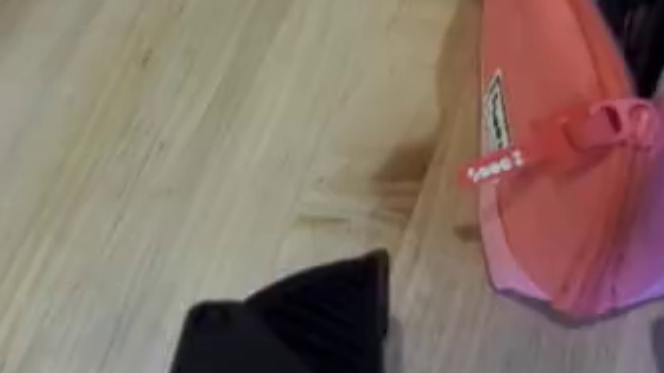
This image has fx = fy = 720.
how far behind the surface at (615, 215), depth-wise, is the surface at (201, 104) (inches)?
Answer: 4.9 inches
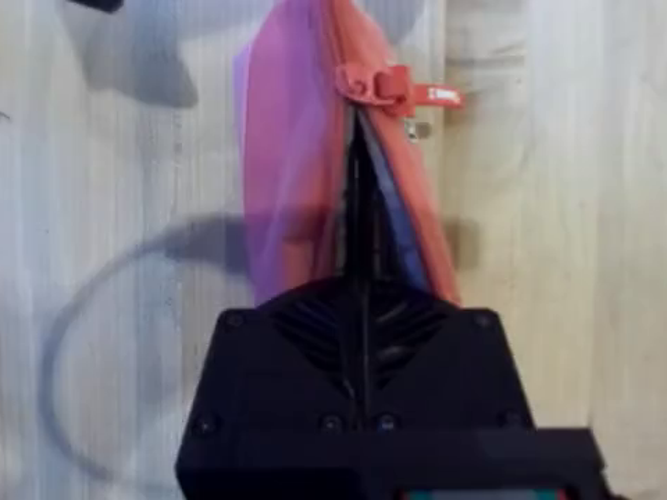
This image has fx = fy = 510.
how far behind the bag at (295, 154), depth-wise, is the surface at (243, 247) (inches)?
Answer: 2.8 inches
